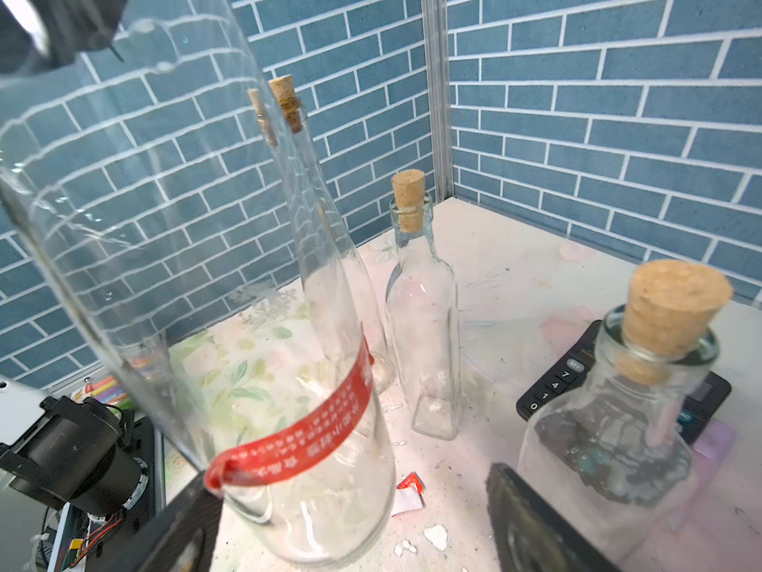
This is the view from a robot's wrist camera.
left or right from the fingertips to the bottle located at 422,296: Right
lateral gap from the fingertips to the black calculator: Right: 24.4 centimetres
the black calculator along-axis offset from the gripper tips: 22.5 centimetres
the bottle located at 422,296 distance along gripper axis: 16.9 centimetres
